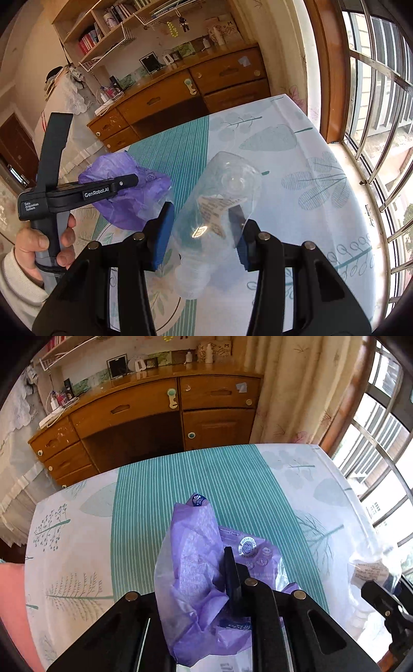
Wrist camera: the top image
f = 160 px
**What distance is there between the purple wrapper located at (124, 209) and the spot at pixel (161, 29)?**
132 centimeters.

**Check which of the spot at pixel (107, 136) and the purple wrapper located at (124, 209) is farther from the camera.**
The spot at pixel (107, 136).

**How far does the camera sit from the spot at pixel (208, 103)?**
80 centimeters.

**Depth of the spot at pixel (314, 79) from the viewer?**
34 centimeters.

**Distance of the spot at pixel (161, 29) from the lens?**
87 centimeters.

